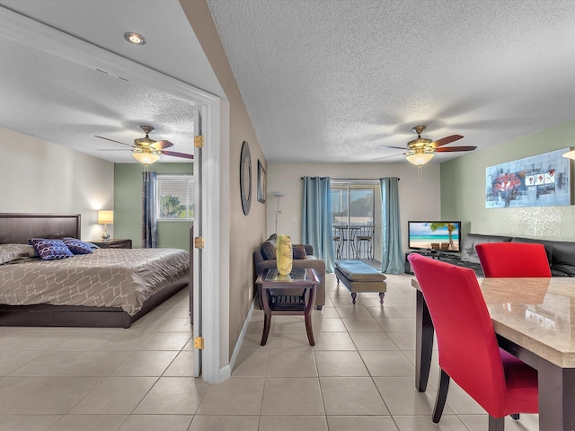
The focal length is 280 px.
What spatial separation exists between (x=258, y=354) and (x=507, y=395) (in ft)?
6.07

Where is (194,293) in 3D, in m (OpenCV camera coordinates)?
(-0.72, 0.60, 2.15)

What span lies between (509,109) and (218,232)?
3.66 m

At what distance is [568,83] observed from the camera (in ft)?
8.85

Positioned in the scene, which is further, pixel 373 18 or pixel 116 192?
pixel 116 192

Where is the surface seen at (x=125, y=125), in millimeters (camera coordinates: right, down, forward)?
(-2313, -1288, 3959)

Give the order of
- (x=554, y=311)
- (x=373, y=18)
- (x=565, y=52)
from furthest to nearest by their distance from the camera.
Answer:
(x=565, y=52)
(x=373, y=18)
(x=554, y=311)

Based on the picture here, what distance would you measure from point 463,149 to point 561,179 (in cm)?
125

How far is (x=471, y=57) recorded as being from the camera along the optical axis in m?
2.23

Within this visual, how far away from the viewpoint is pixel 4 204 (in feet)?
12.9

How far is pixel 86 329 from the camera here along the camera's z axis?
3.10 m

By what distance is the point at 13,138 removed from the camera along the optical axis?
4.09 m

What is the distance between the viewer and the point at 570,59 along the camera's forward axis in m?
2.28

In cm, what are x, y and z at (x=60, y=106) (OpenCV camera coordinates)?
(-268, -129, 328)

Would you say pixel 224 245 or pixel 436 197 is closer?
pixel 224 245

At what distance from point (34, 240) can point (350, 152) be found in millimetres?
5209

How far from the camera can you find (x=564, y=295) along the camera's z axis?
4.83 feet

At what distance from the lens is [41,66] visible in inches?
95.7

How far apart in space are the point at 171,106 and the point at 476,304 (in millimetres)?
3499

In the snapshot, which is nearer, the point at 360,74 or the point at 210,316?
the point at 210,316

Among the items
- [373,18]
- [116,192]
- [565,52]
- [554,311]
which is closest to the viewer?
[554,311]

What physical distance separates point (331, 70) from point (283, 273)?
2.00 meters

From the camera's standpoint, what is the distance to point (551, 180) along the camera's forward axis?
12.8ft
